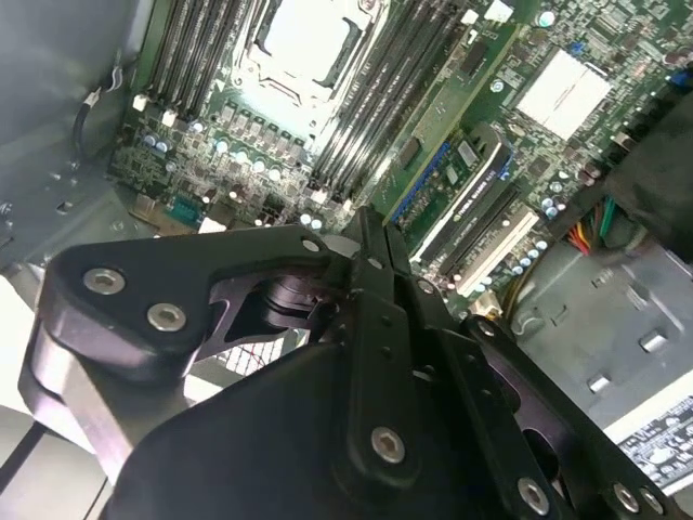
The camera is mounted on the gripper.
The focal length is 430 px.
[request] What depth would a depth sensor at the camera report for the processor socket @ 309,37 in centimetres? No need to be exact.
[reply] 26cm
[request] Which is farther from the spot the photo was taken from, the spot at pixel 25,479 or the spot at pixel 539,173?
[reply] the spot at pixel 25,479
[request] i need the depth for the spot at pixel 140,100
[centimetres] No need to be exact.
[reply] 28cm
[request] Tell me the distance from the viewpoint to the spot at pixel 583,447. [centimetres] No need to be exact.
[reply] 9cm
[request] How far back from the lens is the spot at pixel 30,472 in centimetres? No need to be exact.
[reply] 136cm
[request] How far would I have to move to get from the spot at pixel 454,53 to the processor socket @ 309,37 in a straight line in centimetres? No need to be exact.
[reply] 9cm
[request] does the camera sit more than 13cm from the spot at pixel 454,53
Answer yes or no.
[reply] yes
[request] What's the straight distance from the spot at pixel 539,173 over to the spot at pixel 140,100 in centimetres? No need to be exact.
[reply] 28cm
